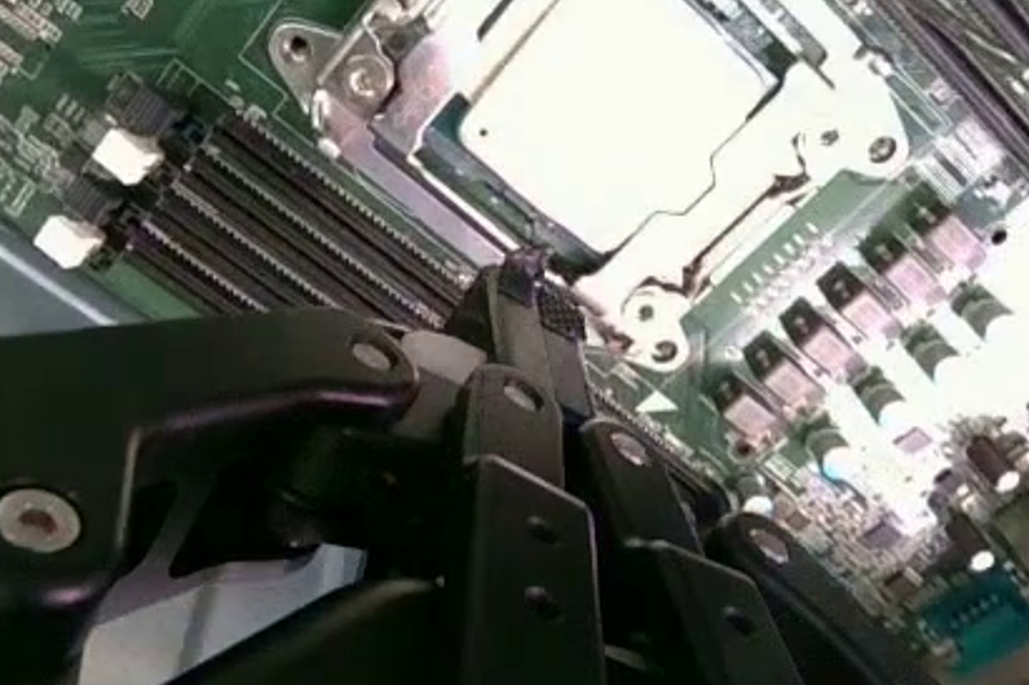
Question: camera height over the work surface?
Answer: 17.4cm

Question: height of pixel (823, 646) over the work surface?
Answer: 9.7cm

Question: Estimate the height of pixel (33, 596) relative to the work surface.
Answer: 12.3cm

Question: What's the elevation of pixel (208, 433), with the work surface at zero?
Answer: 9.6cm

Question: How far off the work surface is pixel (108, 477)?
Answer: 10.9cm

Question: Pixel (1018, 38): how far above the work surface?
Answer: 0.0cm

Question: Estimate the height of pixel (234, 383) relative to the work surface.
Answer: 8.9cm

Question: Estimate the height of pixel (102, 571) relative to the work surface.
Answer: 11.9cm

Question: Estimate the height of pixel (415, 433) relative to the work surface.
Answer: 7.9cm

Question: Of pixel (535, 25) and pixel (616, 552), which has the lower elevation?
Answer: pixel (535, 25)

